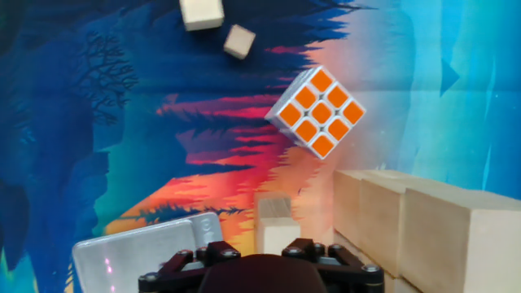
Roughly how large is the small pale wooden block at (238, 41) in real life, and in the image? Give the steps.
True span ≈ 2.4 cm
Edge pixels: (232, 54), (245, 29)
Span in pixels = √((245 - 232)² + (54 - 29)²) = 28 px
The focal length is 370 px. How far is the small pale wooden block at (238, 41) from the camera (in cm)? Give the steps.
Distance = focal length · true span / span in pixels = 370 · 2.4 / 28 = 31.7 cm
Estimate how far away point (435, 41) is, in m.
0.368
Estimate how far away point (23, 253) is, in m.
0.321
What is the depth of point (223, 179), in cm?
34.5
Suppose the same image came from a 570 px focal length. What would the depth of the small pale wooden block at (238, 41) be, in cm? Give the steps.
Distance = focal length · true span / span in pixels = 570 · 2.4 / 28 = 48.9 cm
